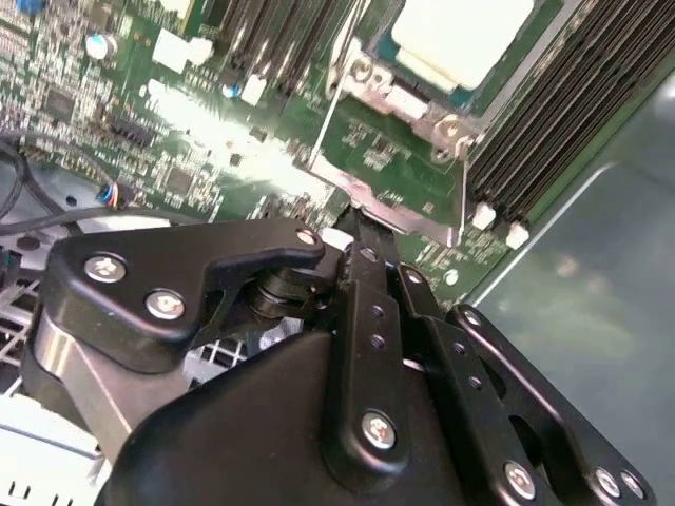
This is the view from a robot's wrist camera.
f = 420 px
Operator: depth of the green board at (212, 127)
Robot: Its depth is about 18.7 cm.
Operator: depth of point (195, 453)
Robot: Its depth is about 5.3 cm.
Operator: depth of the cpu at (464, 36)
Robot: Its depth is about 16.1 cm.
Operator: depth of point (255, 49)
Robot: Its depth is about 16.7 cm.
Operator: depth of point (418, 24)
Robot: Its depth is about 15.9 cm.
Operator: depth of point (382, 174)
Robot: Its depth is about 19.8 cm.
